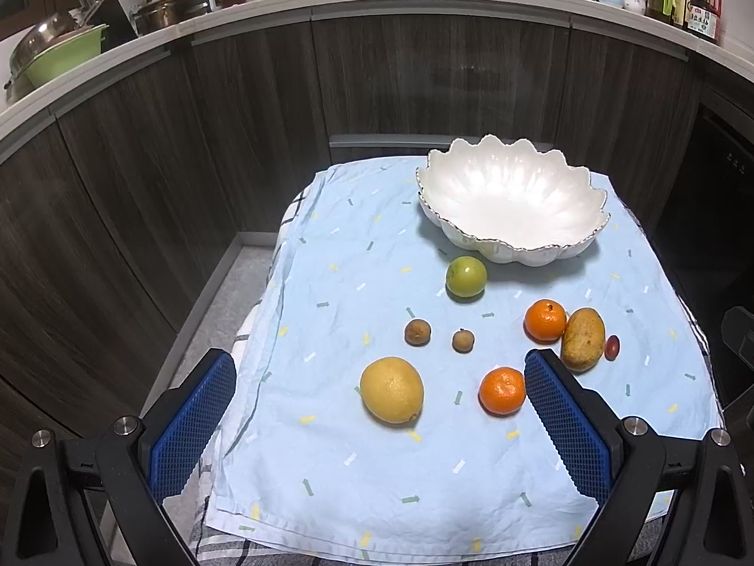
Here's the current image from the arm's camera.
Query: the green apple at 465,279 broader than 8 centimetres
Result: No
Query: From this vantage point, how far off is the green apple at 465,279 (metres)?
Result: Estimated at 0.385 metres.
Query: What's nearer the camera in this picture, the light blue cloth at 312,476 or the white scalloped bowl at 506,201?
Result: The light blue cloth is nearer the lens.
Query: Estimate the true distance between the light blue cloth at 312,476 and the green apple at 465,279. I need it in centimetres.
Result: It's about 25.8 centimetres.
